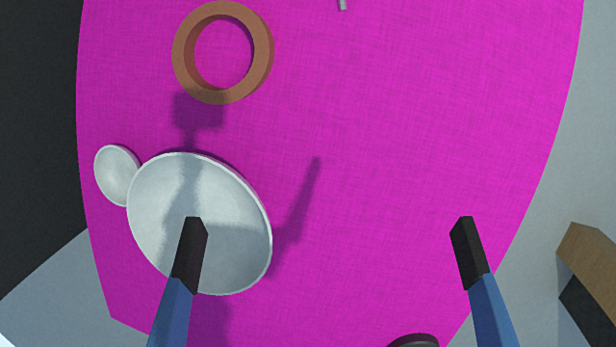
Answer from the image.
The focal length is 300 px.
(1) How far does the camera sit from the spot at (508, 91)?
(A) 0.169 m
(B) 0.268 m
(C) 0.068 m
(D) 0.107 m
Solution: (B)
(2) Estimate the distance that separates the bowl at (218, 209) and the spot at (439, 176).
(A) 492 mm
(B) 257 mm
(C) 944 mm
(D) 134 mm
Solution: (B)
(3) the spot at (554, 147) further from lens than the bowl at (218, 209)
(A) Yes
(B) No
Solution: (A)
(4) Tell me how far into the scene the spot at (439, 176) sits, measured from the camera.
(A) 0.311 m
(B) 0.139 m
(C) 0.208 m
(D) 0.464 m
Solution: (A)
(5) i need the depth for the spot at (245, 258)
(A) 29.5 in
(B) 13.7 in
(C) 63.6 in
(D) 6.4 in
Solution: (B)
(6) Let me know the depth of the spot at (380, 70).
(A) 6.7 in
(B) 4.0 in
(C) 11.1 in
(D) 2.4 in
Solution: (C)
